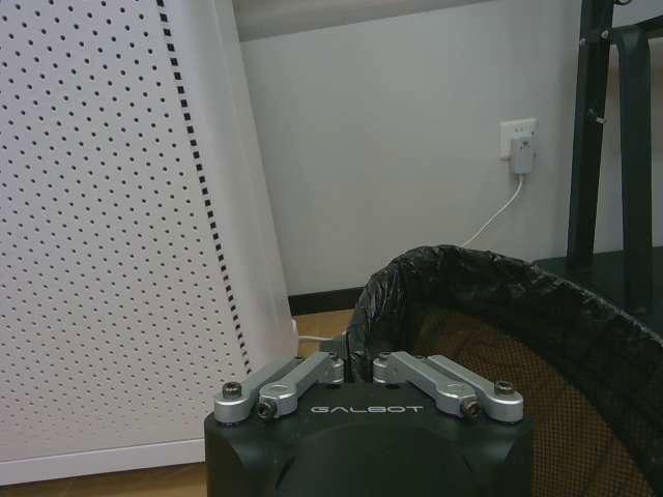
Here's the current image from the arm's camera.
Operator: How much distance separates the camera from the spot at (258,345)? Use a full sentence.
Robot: Relative to the camera, the spot at (258,345) sits at a depth of 559 mm.
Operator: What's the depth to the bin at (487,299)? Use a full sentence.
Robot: Measured from the camera, the bin at (487,299) is 278 mm away.
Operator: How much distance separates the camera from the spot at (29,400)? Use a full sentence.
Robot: In camera coordinates, the spot at (29,400) has a depth of 562 mm.
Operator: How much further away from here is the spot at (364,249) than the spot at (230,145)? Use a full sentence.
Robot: The range offset of the spot at (364,249) beyond the spot at (230,145) is 551 mm.
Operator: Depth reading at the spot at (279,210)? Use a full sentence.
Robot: The spot at (279,210) is at a depth of 1025 mm.
